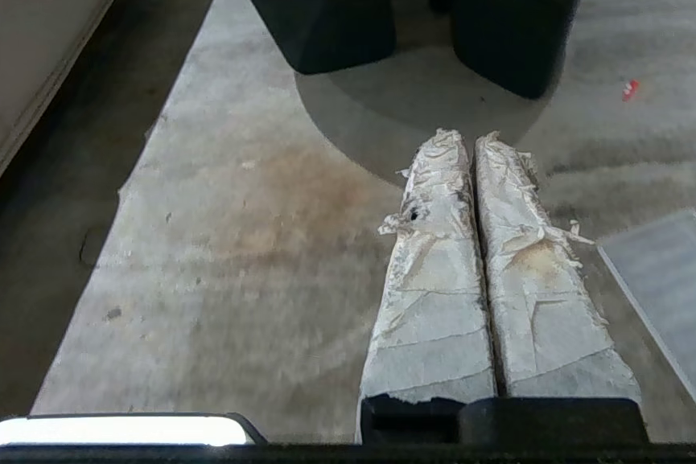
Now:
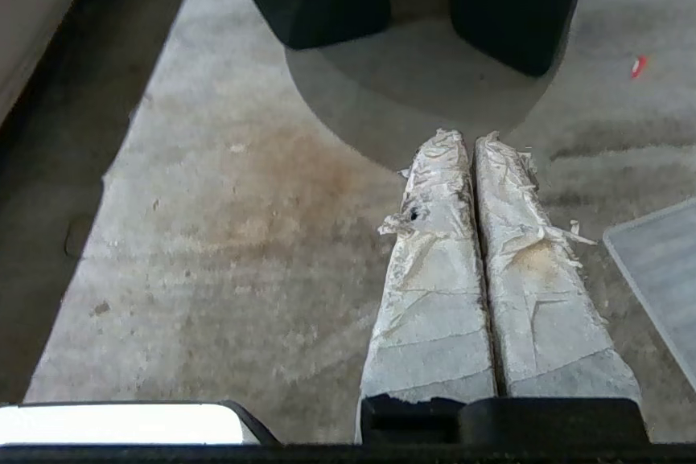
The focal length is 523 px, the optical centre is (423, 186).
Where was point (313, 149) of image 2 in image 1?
[320, 165]
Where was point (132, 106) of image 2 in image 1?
[148, 125]
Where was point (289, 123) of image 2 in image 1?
[297, 141]
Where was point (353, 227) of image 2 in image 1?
[358, 238]
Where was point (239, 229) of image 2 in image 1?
[248, 240]
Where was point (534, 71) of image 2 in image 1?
[531, 94]
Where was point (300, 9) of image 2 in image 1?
[311, 35]
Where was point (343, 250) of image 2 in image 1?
[348, 259]
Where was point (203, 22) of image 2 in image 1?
[217, 49]
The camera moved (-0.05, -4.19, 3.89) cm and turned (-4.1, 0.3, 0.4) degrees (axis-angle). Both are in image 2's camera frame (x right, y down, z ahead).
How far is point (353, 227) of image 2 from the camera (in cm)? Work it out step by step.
In image 1: (358, 238)
Lens distortion: small
Without the rotation = (358, 238) rotated by (4.1, -0.3, -0.4) degrees = (356, 201)
Disparity in y = 201 − 227 = -26 px
Pixels from centre = 201 − 186 = 15 px
Depth = (focal length × move down − pixels from centre × move ahead) / disparity = (523 × (-4.19) − 15 × 3.89) / (-26) = (-2191.37 − 58.35) / (-26) = -2249.72 / (-26) = 86.5 cm
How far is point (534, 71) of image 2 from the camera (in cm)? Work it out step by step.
In image 1: (531, 94)
Lens distortion: small
Without the rotation = (531, 94) rotated by (4.1, -0.3, -0.4) degrees = (529, 54)
Disparity in y = 54 − 71 = -17 px
Pixels from centre = 54 − 186 = -132 px
Depth = (focal length × move down − pixels from centre × move ahead) / disparity = (523 × (-4.19) − (-132) × 3.89) / (-17) = (-2191.37 − (-513.48)) / (-17) = -1677.89 / (-17) = 98.7 cm
